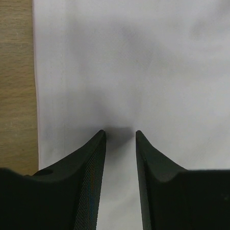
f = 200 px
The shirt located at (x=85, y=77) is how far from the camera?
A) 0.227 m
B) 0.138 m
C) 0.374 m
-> B
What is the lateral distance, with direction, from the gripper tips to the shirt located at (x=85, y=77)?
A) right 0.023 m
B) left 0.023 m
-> B
